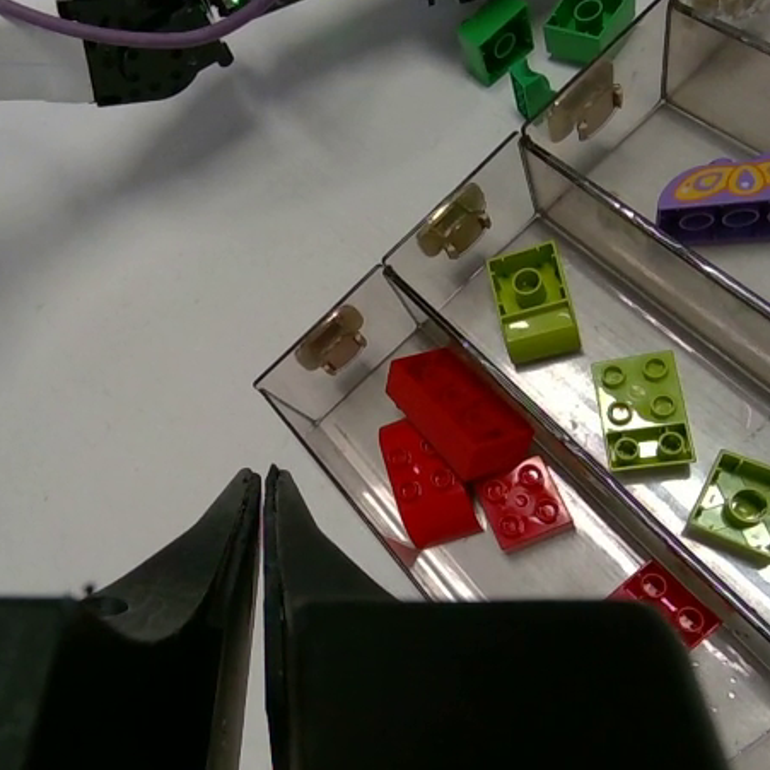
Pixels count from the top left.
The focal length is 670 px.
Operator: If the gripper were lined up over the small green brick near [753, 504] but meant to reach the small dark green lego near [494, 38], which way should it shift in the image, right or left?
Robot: left
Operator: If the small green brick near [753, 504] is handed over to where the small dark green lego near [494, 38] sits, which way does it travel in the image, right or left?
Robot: left
